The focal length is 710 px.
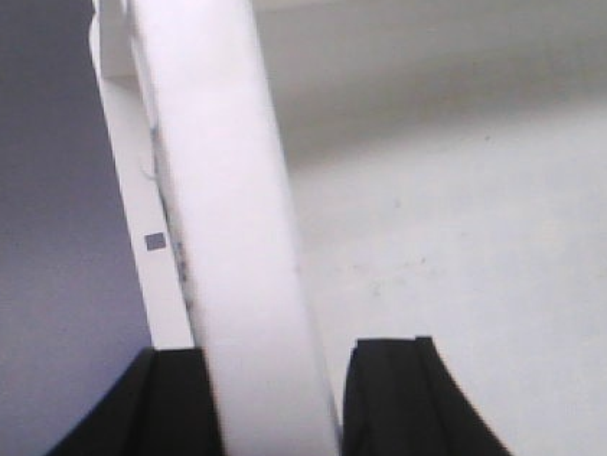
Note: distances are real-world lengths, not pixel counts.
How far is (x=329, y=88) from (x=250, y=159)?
0.792 feet

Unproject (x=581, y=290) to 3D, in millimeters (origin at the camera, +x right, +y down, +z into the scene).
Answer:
(137, 31, 357)

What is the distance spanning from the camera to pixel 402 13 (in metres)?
0.34

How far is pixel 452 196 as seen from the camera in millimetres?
344

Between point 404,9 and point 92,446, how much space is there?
29.9 centimetres

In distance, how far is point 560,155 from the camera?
36.1cm

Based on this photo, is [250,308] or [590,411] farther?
[590,411]

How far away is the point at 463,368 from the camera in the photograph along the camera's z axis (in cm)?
33.5

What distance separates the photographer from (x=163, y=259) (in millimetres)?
295

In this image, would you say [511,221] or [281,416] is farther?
[511,221]

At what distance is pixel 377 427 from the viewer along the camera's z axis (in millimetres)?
87

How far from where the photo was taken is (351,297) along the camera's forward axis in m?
0.32

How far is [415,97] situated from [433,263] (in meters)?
0.08

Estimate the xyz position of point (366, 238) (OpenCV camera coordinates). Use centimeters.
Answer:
(2.9, 0.5, 33.0)

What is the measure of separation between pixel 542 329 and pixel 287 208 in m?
0.28

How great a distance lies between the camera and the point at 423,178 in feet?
1.12

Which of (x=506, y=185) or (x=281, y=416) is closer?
(x=281, y=416)

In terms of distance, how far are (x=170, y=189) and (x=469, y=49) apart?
285 millimetres

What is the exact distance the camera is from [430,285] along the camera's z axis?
33.5cm

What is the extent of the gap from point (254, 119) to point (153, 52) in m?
0.02

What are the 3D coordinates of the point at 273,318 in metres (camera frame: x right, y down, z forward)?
(-0.004, 0.012, 0.095)
